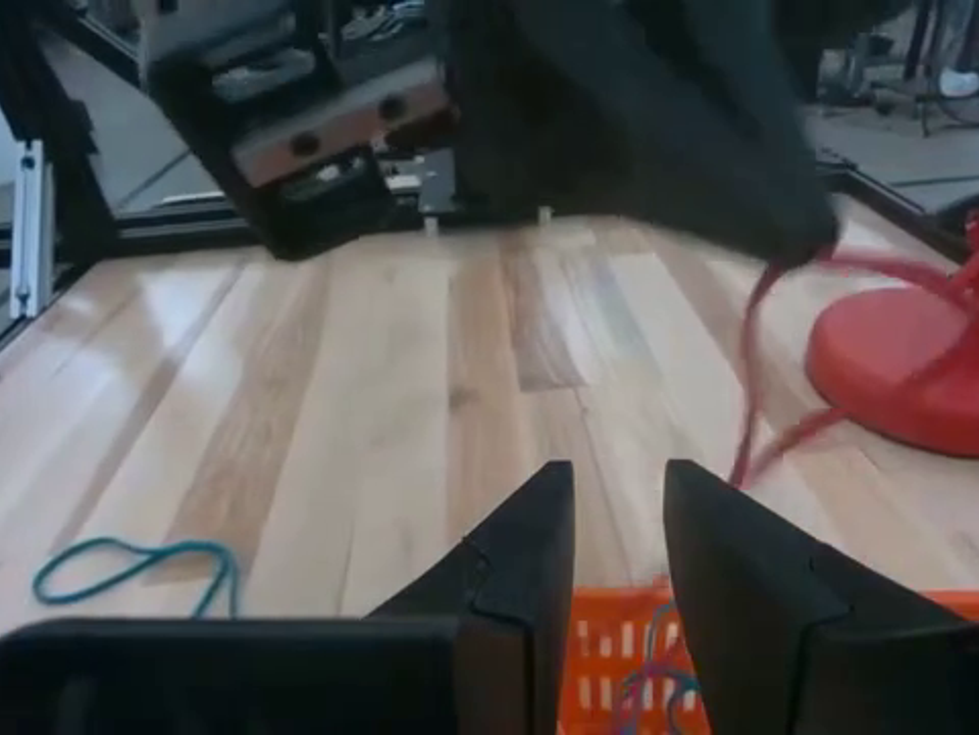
Would the gripper still be short of the orange bin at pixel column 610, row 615 after advancing 0.04m in the direction it points? Reply YES or NO.
YES.
What is the vertical displacement of the orange bin from the gripper axis in the gripper's frame? A rough figure will do.
Down by 0.09m.
